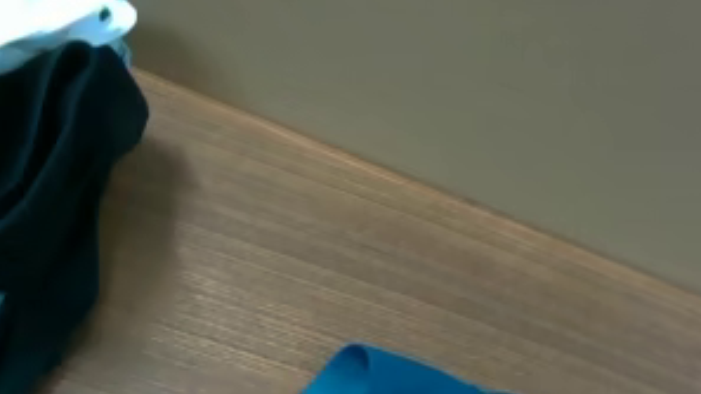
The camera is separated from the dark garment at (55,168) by 33.2 cm.
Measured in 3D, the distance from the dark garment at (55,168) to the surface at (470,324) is 28.3 cm.
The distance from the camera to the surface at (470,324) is 50.0 cm.
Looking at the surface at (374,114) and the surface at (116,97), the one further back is the surface at (374,114).
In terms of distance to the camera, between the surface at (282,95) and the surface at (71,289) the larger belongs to the surface at (282,95).
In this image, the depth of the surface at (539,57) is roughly 45.5 cm.
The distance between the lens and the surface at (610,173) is 51.1 cm.
